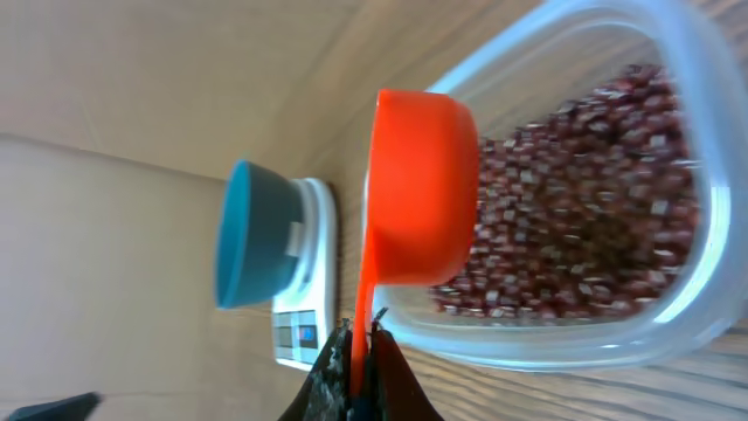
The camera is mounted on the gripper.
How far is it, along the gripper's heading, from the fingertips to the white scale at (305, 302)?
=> ~258 mm
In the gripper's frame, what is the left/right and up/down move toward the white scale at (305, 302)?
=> 72 mm to the left, 190 mm down
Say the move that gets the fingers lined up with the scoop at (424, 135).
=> 14 mm to the right, 48 mm up
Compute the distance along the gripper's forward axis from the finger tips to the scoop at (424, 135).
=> ~25 mm
